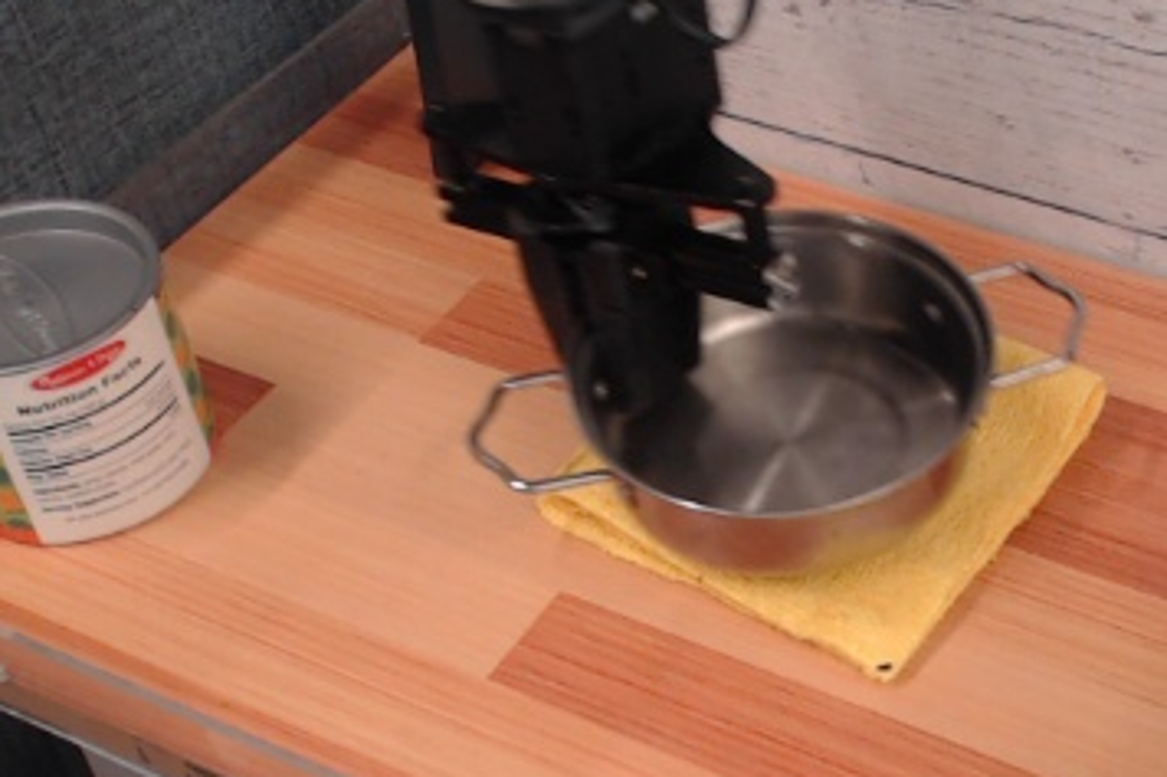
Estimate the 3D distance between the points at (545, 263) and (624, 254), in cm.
2.7
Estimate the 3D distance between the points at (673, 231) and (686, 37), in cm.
4.4
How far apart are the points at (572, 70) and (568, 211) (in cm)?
4.9
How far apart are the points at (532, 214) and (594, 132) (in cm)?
3.5
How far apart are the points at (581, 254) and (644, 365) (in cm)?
3.1
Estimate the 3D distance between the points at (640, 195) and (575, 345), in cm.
4.5
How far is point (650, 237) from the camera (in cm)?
45.7
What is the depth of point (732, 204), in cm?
43.3
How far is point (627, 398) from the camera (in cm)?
48.3
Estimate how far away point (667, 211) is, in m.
0.459
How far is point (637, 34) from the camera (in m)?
0.443
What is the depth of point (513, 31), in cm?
43.6
